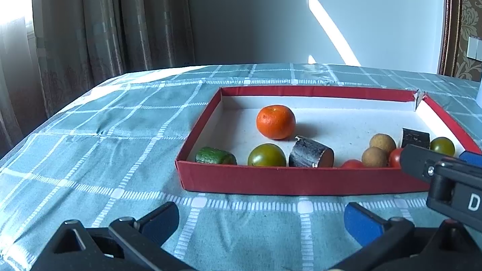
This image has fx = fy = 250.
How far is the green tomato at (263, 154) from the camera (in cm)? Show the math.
Real size ≈ 3.1 cm
Edges: (250, 154), (284, 155)
Size in the image = sqrt((284 - 250)^2 + (155 - 154)^2) = 34 px
Depth = focal length * real size / size in the image = 250 * 3.1 / 34 = 22.8 cm
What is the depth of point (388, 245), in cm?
7.1
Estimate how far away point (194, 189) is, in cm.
21.8
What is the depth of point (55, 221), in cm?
17.3
